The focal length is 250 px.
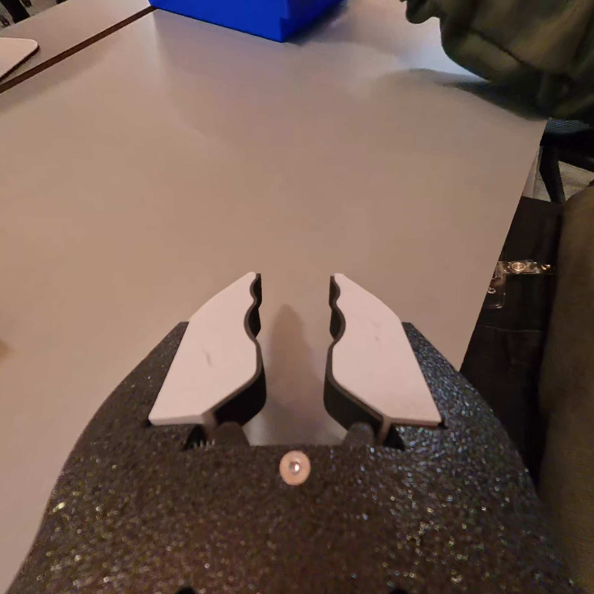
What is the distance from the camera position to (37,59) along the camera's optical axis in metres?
0.349

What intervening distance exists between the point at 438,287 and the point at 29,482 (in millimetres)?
274

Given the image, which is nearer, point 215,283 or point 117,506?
point 117,506

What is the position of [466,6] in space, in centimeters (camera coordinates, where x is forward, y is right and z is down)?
(21.9, 14.9, -25.5)

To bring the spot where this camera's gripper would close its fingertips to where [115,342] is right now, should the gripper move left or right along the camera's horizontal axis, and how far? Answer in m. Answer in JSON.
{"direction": "left", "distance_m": 0.123}

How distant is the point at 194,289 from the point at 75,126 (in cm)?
26.7

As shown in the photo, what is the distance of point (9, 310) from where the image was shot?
18.3 centimetres

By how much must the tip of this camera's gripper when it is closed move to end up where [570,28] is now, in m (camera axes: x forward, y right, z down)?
(0.052, 0.215, -0.200)

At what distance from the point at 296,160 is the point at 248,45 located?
24.4 cm

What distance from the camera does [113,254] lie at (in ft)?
0.661

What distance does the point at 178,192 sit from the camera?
8.98 inches

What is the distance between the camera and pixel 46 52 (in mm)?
356

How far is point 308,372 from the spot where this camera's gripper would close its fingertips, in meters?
0.060

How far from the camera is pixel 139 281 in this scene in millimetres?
190

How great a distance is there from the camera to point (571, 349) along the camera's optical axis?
144 millimetres

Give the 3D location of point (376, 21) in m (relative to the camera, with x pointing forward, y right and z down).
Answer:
(0.357, 0.115, -0.395)

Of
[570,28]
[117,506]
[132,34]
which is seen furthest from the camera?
[132,34]

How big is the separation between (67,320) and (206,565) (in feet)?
0.678

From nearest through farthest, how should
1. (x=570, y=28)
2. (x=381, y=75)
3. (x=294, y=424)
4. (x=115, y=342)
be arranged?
(x=294, y=424)
(x=115, y=342)
(x=570, y=28)
(x=381, y=75)

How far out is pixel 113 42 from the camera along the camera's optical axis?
36.0cm

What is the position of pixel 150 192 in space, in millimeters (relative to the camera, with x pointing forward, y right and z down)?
(229, -135, -96)

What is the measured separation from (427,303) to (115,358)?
0.701ft

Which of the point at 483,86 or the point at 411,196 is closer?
the point at 411,196

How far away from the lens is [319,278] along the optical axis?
7.27 inches

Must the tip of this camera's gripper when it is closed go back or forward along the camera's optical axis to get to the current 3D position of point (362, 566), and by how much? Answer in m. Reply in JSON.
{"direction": "back", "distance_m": 0.105}

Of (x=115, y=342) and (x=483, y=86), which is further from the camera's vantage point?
(x=483, y=86)

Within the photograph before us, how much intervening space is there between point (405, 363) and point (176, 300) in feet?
0.529
